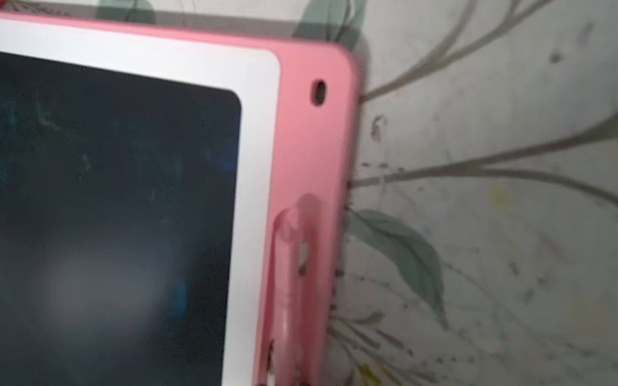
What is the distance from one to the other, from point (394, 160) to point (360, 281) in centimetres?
2.6

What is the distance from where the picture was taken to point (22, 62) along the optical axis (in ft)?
0.381

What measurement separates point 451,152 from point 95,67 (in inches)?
3.49

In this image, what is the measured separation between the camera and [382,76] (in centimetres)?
8.1

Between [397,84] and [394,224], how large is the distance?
26mm

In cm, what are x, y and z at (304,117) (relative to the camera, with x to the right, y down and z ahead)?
(-0.1, -1.4, 8.5)

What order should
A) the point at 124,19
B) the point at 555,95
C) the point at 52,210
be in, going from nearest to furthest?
the point at 555,95, the point at 124,19, the point at 52,210

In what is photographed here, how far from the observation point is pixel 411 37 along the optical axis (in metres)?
0.077

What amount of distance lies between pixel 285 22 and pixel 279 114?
0.018 meters

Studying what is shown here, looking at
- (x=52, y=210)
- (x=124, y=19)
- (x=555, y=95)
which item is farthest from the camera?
(x=52, y=210)

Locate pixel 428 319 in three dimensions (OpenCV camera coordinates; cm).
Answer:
(2.4, 2.4, 8.8)

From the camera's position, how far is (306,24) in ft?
0.278

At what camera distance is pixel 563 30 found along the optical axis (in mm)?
68

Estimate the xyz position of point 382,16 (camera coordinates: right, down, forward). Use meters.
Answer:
(0.014, -0.031, 0.079)

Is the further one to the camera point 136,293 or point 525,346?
point 136,293

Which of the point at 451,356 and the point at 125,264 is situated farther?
the point at 125,264

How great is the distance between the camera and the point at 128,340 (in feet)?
0.398

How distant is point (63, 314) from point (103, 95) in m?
0.070

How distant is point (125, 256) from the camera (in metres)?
0.115

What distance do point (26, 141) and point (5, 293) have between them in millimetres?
56

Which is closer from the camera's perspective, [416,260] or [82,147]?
[416,260]

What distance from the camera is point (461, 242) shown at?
0.269ft

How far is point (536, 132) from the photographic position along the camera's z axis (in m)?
0.073
